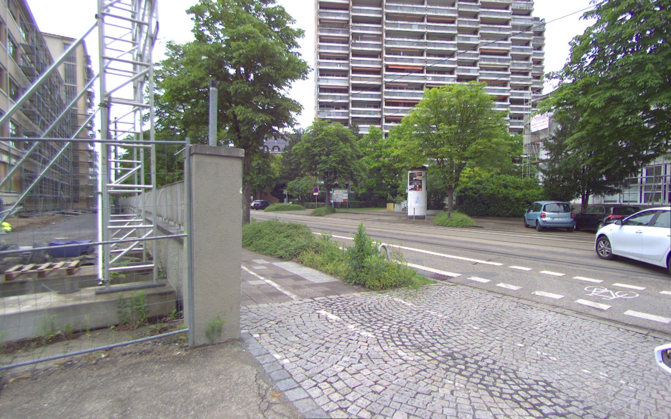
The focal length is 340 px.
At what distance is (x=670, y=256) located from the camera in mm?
7009

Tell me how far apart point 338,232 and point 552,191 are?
1715 centimetres

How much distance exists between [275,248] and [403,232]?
796cm

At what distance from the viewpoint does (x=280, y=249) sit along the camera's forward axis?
9.48 m

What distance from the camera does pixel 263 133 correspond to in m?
16.0

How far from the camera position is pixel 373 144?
49.5m

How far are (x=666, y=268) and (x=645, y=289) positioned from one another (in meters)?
2.28

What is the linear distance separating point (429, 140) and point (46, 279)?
25.1 m

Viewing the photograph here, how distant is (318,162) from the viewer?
3807 cm

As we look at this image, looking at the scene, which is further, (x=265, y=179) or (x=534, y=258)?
(x=265, y=179)

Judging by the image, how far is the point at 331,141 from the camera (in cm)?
3916

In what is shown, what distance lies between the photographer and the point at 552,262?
28.6ft

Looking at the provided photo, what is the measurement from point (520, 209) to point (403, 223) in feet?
33.9

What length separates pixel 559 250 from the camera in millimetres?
10450

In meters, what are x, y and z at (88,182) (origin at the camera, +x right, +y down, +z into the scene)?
(-2.22, -0.26, 3.06)

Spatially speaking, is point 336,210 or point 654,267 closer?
point 654,267

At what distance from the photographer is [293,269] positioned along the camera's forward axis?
773 centimetres

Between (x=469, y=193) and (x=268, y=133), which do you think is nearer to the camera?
(x=268, y=133)

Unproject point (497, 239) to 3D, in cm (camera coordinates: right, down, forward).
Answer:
(617, 102, 1335)

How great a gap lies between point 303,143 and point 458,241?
93.9ft

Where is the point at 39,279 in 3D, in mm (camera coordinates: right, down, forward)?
(-4372, 954, 5034)

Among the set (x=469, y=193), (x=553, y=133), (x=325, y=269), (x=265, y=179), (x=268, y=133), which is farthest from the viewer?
(x=265, y=179)

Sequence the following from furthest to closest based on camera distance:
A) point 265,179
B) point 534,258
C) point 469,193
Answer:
point 265,179 > point 469,193 > point 534,258
